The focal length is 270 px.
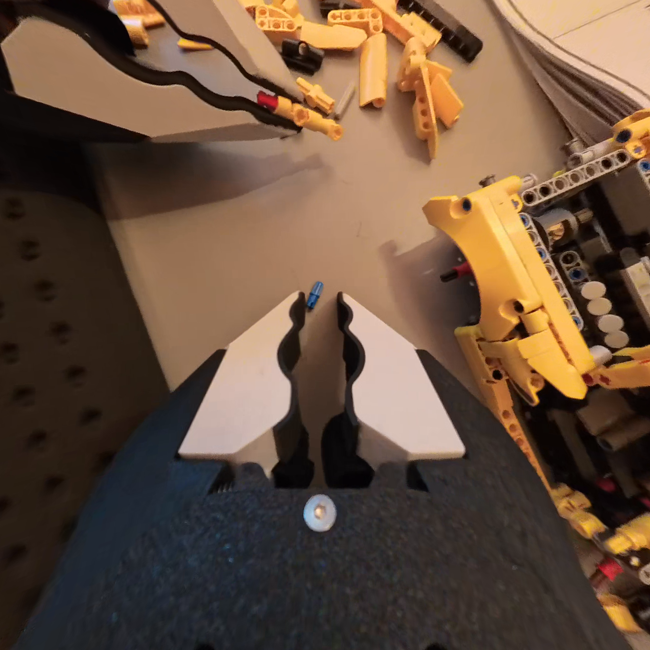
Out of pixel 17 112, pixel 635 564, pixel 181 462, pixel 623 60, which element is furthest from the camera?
pixel 623 60

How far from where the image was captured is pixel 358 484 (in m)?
0.15

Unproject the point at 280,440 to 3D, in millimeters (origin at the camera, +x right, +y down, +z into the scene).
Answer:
(-11, 30, 70)

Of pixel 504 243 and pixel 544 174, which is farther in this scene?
pixel 544 174

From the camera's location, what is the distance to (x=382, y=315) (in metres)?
0.16

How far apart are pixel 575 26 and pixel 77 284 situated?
31.3 centimetres

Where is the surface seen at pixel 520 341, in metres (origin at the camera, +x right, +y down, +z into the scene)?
(0.080, 0.007, 0.112)

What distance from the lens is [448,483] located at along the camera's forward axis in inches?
2.26

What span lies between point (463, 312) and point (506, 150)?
0.10 meters

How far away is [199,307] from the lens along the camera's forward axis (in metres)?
0.15

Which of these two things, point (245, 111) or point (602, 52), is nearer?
point (245, 111)

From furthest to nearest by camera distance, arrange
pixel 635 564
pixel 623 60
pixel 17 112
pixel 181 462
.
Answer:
pixel 623 60, pixel 635 564, pixel 17 112, pixel 181 462

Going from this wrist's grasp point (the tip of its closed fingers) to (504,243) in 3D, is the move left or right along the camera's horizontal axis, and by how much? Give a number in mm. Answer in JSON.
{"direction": "right", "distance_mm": 74}

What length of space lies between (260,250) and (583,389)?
0.16 m

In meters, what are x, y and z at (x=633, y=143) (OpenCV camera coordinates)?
(0.138, -0.081, 0.122)

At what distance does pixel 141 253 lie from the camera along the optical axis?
15.1cm

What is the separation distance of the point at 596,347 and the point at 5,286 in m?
0.26

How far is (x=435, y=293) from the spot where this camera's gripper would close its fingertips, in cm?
6.5

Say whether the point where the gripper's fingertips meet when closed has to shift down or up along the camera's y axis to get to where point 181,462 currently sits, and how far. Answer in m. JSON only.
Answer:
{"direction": "down", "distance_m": 0.046}

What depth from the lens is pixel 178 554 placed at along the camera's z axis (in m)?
0.04

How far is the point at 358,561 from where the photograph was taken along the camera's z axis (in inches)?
1.72

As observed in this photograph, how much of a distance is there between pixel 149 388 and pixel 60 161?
12.8 centimetres

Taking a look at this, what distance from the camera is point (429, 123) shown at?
157mm

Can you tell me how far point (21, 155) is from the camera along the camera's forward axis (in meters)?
0.13

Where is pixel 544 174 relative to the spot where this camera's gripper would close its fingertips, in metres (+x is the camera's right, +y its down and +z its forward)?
(0.135, -0.077, 0.014)

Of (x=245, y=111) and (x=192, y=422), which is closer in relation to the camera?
(x=192, y=422)

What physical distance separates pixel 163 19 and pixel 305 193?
0.13 meters
